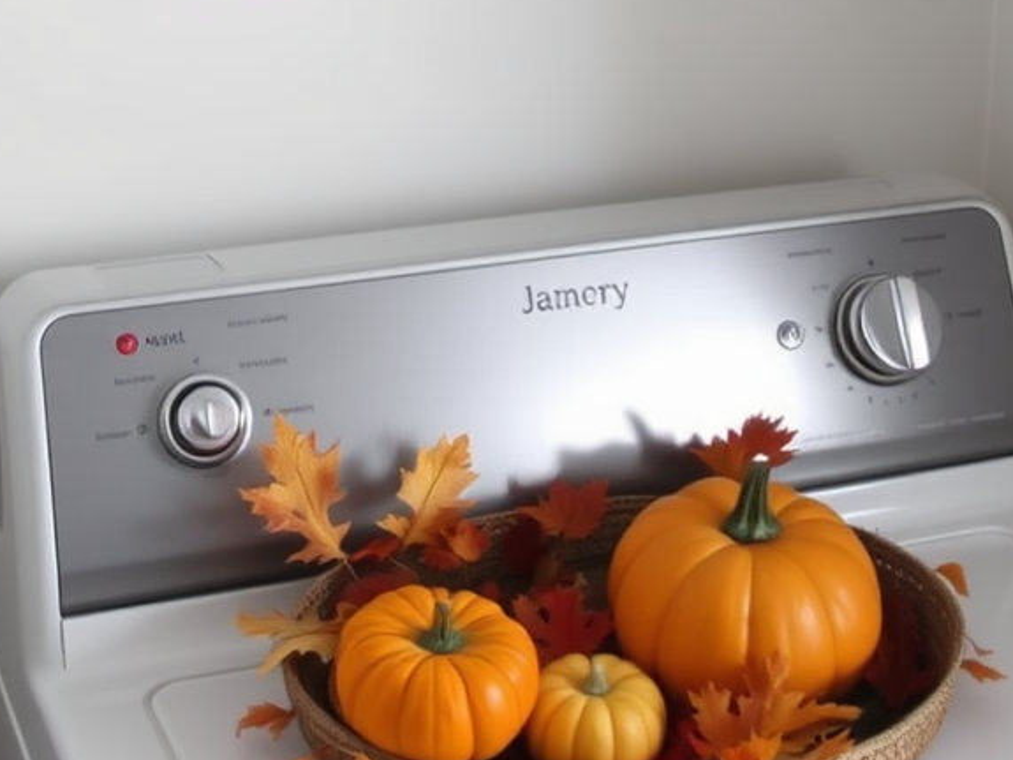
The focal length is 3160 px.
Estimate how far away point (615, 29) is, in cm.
225.5
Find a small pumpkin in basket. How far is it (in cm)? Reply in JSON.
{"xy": [746, 582], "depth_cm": 178.5}
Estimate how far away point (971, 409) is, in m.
2.139
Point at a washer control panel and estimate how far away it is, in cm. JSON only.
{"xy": [518, 367], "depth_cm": 203.0}
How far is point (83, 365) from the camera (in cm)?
195.4
